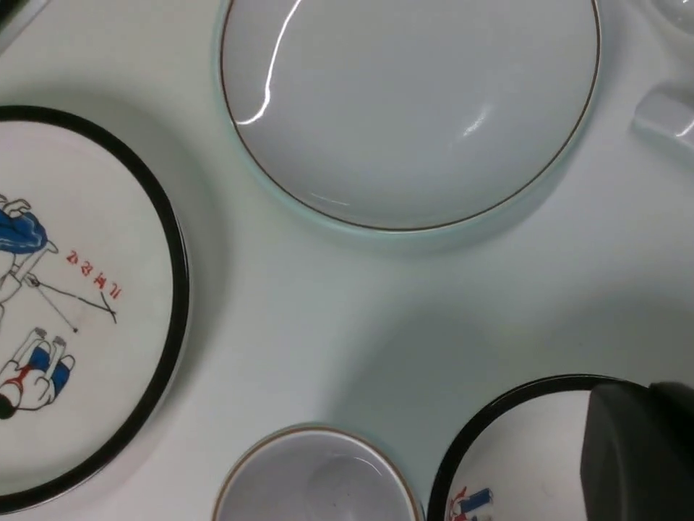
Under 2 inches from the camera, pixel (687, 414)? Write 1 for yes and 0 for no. 0
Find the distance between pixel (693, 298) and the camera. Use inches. Maybe 11.2 inches.
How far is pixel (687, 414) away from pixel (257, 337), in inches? Estimated: 9.2 inches.
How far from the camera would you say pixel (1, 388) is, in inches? I'd say 12.7 inches.
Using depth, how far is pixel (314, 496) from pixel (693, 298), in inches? They're about 7.5 inches apart.
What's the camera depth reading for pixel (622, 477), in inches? 3.6 inches or so.
